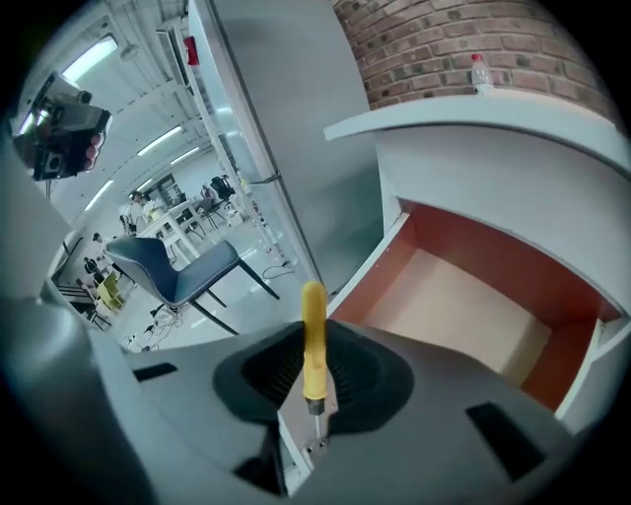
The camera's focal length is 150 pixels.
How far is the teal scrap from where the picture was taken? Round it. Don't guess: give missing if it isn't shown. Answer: missing
Does point 193,191 appear closer to the camera than point 419,290 in this picture? (Y/N) Answer: N
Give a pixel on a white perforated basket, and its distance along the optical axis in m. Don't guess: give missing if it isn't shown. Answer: missing
